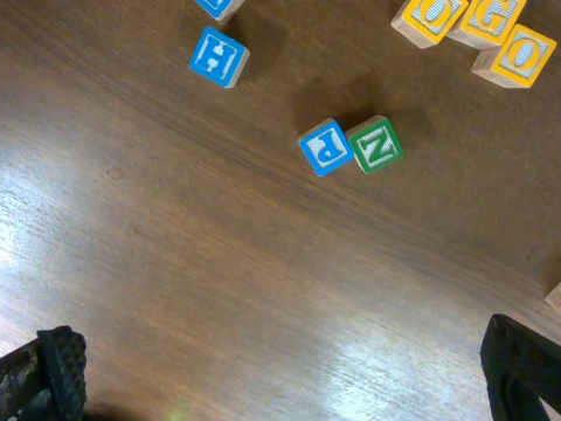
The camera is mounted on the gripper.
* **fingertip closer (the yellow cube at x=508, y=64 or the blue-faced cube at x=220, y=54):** The blue-faced cube.
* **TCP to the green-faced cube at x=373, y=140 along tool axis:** 7.4 in.
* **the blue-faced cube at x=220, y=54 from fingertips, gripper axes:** Left: 1.3 in, then up: 2.2 in, then forward: 8.0 in.
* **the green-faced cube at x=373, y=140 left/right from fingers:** Right: 2.8 in.
